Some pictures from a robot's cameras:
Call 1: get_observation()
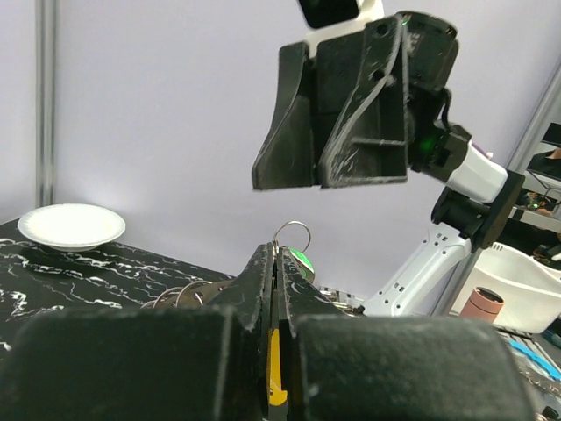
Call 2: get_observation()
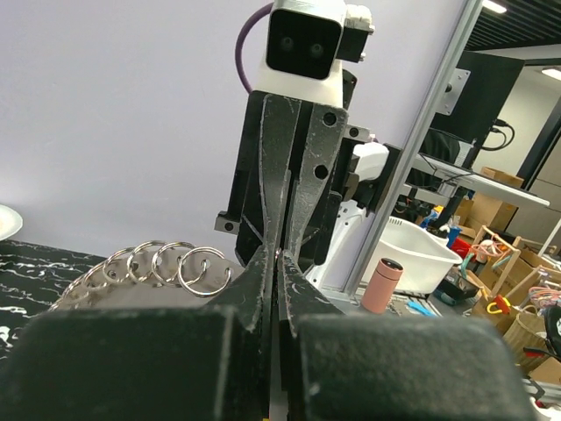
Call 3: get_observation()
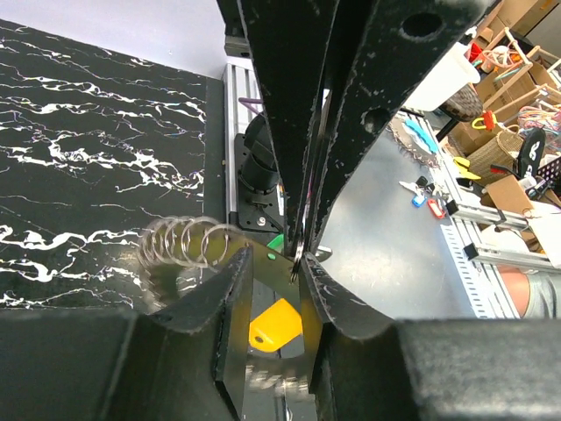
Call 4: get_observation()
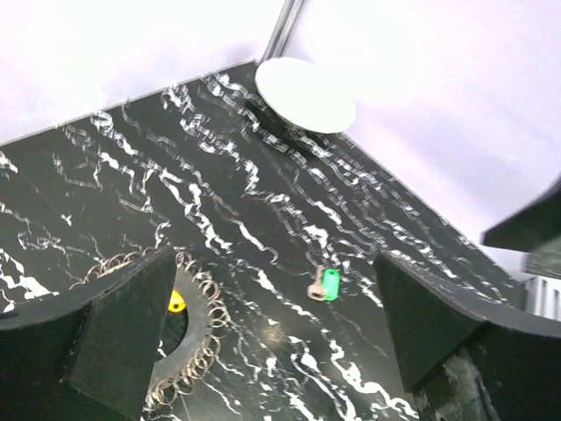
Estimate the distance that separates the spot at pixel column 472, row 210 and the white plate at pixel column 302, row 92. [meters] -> 0.427m
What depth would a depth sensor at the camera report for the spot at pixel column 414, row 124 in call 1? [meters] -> 0.317m
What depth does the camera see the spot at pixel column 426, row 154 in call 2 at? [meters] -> 0.955m
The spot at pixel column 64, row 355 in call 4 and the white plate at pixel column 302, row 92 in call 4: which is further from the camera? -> the white plate at pixel column 302, row 92 in call 4
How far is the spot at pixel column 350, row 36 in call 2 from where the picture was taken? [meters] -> 0.207m
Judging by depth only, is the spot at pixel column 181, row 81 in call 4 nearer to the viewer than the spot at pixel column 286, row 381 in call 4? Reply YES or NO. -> NO
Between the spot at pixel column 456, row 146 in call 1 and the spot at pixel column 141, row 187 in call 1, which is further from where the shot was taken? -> the spot at pixel column 141, row 187 in call 1
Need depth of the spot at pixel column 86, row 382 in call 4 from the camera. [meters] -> 0.081m
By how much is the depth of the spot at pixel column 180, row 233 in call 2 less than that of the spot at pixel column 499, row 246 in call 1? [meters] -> 0.262m
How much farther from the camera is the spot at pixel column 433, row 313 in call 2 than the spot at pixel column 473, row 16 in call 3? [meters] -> 0.917m
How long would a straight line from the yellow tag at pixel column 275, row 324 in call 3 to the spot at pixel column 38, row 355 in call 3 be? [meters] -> 0.154m
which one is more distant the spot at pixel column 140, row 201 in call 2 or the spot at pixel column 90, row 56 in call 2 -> the spot at pixel column 140, row 201 in call 2
